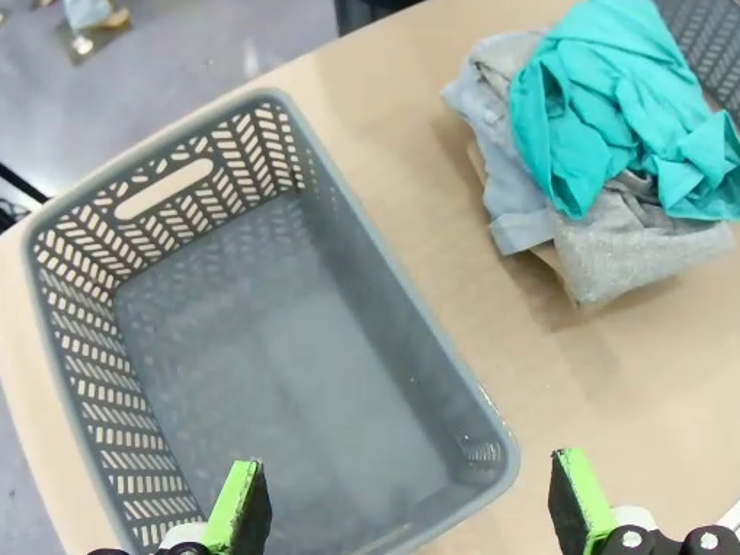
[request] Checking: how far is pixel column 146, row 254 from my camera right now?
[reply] It's 42.5 centimetres away.
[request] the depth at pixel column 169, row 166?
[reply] The camera is 36.0 centimetres from pixel column 169, row 166.
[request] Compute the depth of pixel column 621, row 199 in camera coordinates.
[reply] It's 33.3 centimetres away.
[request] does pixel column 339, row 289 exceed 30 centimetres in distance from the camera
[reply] yes
